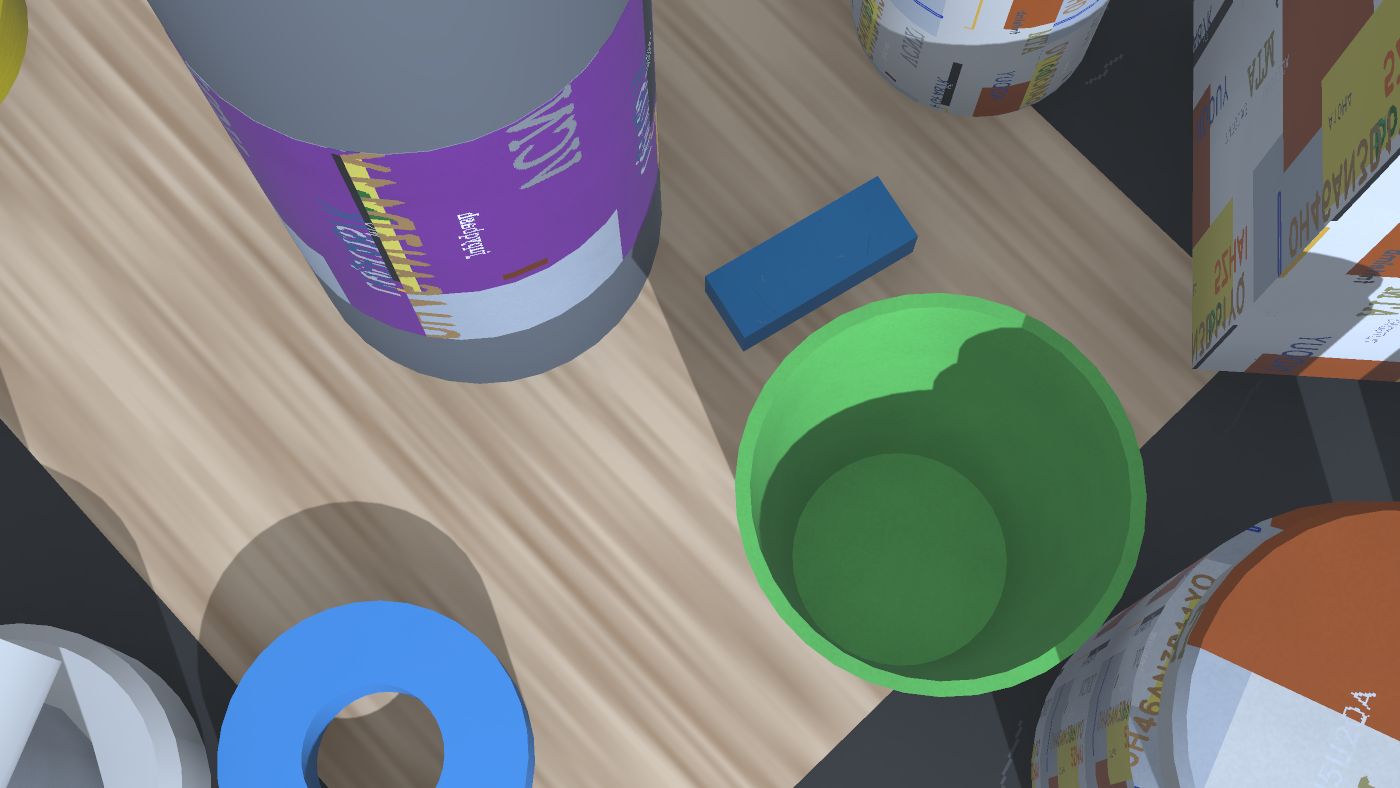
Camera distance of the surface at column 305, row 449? It's 482 millimetres away.
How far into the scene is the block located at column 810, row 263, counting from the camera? About 481 millimetres.
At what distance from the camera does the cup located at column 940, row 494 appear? The camera is 476 millimetres from the cup located at column 940, row 494.
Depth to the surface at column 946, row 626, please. About 468 millimetres.
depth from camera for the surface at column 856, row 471 About 477 millimetres.
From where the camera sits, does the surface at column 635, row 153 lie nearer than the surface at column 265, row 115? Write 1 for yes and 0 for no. 0
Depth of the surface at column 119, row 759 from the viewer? 430 millimetres from the camera.
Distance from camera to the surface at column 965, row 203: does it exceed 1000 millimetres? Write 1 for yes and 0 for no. 0
